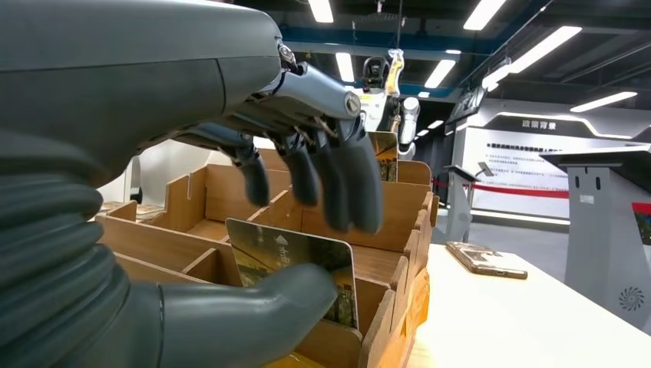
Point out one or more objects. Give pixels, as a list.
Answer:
- room key card (296, 261)

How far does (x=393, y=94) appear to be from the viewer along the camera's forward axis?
235.9 centimetres

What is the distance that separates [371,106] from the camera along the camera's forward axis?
2.37 metres
